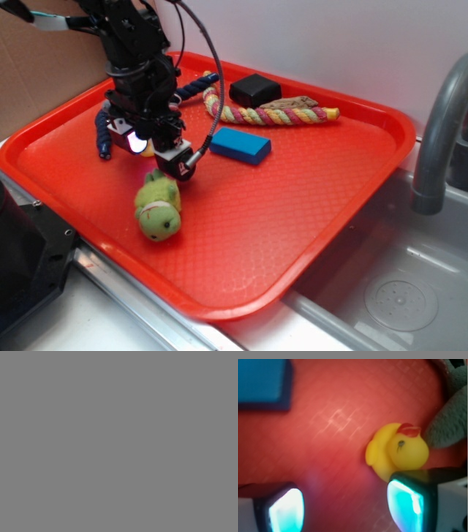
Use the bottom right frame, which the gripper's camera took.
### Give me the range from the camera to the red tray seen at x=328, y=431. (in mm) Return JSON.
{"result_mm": 89}

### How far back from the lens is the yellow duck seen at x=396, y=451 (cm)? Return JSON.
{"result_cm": 7.5}

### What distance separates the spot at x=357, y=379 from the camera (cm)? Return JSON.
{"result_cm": 9.3}

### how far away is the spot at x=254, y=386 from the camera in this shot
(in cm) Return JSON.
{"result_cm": 7.0}

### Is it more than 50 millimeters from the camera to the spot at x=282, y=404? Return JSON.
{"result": true}

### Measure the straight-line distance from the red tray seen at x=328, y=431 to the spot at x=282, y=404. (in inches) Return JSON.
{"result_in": 1.4}

